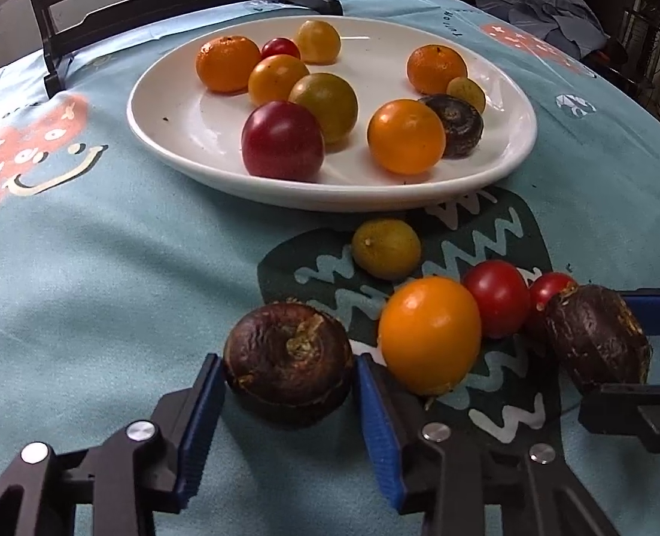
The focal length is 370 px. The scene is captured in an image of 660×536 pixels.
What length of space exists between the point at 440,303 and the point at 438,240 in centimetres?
6.3

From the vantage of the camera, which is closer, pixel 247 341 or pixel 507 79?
pixel 247 341

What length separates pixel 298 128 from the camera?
5.88 inches

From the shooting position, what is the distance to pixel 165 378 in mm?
120

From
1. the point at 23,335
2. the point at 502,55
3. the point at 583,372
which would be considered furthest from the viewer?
the point at 502,55

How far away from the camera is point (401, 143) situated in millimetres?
159

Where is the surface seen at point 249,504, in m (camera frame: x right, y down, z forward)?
(-0.023, 0.075, 0.097)

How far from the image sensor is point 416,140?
0.522 ft

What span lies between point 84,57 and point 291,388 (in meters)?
0.480

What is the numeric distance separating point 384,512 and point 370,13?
50.1cm

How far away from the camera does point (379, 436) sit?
85 millimetres

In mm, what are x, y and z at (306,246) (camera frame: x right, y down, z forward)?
(-10, -9, 159)

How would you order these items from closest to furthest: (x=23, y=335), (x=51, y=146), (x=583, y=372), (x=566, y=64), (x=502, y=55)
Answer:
(x=583, y=372) < (x=23, y=335) < (x=51, y=146) < (x=502, y=55) < (x=566, y=64)

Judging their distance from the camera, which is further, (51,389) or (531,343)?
(531,343)

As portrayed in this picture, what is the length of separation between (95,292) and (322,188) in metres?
0.106

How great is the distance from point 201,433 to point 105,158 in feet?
0.627

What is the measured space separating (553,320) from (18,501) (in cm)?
15.2

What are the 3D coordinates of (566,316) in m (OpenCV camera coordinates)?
(0.076, 0.015, 0.099)

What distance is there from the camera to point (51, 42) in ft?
0.849

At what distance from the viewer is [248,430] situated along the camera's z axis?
11.2 centimetres

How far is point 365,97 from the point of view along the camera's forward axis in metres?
0.239

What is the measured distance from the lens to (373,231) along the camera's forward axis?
0.143 metres

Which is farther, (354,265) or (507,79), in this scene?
(507,79)
